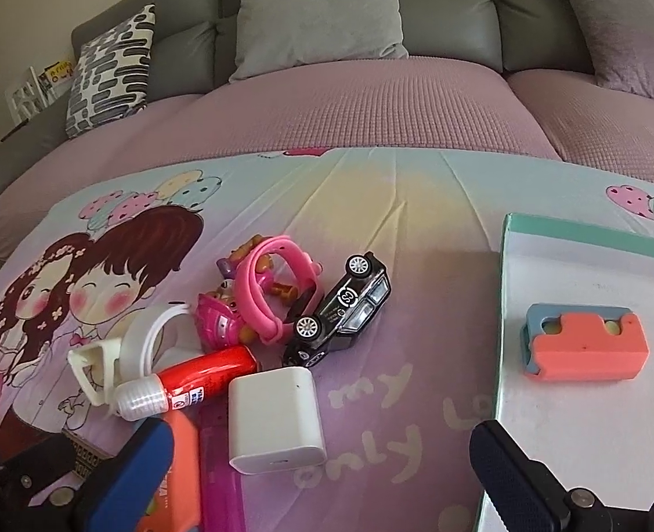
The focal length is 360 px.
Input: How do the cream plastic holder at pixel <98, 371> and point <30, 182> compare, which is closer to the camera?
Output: cream plastic holder at pixel <98, 371>
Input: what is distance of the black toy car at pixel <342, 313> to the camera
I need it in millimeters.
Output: 172
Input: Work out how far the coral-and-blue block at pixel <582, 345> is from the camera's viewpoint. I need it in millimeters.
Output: 132
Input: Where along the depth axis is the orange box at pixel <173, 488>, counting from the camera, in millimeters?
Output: 124
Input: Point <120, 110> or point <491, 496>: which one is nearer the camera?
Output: point <491, 496>
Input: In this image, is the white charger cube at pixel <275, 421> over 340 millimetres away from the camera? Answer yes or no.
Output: no
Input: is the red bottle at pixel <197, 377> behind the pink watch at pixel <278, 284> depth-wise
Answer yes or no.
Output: no
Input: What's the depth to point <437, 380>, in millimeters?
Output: 163
